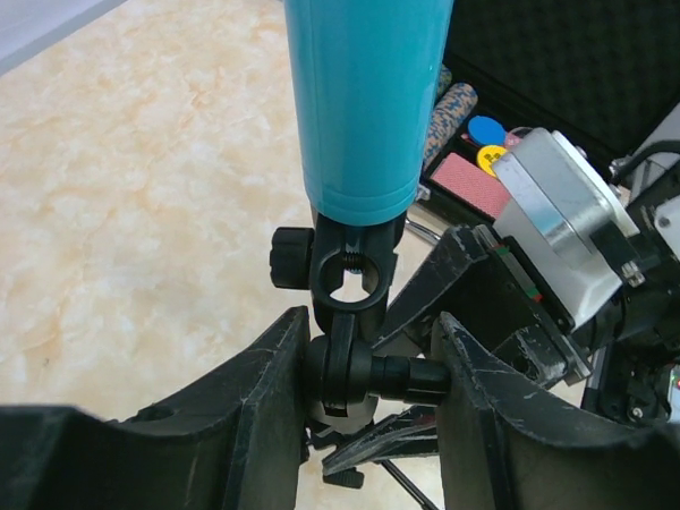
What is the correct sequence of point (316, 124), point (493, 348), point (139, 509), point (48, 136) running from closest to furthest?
point (139, 509)
point (316, 124)
point (493, 348)
point (48, 136)

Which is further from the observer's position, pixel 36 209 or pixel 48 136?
pixel 48 136

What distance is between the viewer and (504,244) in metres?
0.213

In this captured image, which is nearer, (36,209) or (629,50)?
(36,209)

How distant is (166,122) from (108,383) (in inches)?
11.59

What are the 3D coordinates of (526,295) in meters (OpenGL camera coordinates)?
(0.077, -0.017, -0.197)

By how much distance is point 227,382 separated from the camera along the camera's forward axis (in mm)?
91

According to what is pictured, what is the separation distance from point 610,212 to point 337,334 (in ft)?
0.319

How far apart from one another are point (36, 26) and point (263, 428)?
68.8cm

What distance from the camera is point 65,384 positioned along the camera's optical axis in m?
0.402

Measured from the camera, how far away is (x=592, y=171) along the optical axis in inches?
6.17

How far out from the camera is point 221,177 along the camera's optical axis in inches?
21.06

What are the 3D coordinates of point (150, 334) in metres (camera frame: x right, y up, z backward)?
(-0.164, -0.070, -0.434)

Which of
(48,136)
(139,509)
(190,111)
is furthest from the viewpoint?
(190,111)

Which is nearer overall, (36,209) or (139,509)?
(139,509)

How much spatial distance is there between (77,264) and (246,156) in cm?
20.4

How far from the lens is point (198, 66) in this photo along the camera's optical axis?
2.020 feet

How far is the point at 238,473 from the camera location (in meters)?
0.068

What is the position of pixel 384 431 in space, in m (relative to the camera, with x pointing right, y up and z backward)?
(0.021, -0.081, -0.222)

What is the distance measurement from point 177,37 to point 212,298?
0.370m

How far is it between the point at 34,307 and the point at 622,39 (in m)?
0.667

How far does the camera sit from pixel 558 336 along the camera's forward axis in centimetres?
19.1

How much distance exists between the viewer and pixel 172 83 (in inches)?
23.32
